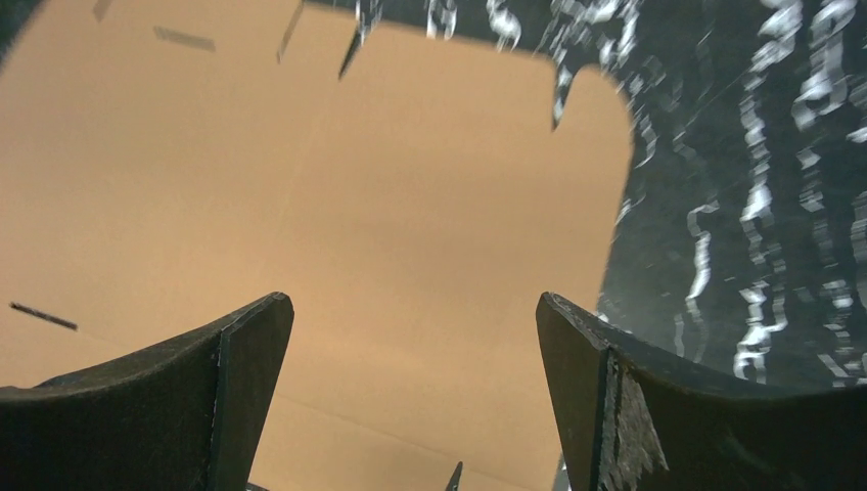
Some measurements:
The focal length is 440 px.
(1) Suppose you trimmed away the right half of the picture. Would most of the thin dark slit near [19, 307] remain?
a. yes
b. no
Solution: a. yes
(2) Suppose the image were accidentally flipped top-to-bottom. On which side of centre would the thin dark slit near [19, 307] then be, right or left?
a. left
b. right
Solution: a. left
